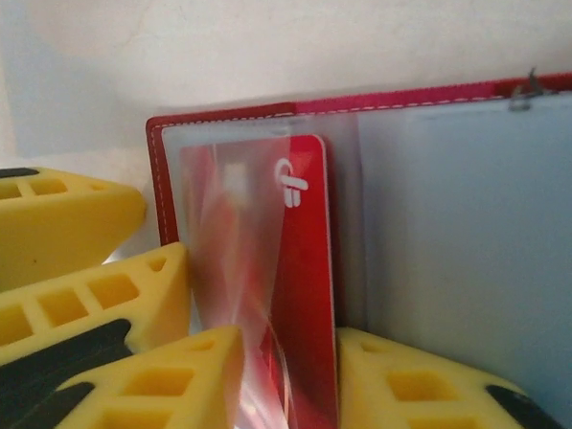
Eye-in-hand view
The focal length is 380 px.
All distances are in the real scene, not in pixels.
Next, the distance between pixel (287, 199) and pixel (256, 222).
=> 1.2 centimetres
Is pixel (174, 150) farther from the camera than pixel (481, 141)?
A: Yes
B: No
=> A
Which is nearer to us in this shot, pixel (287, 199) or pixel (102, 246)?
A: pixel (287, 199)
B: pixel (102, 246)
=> A
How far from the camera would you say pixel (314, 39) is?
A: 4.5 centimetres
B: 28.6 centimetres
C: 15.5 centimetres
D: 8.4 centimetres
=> D
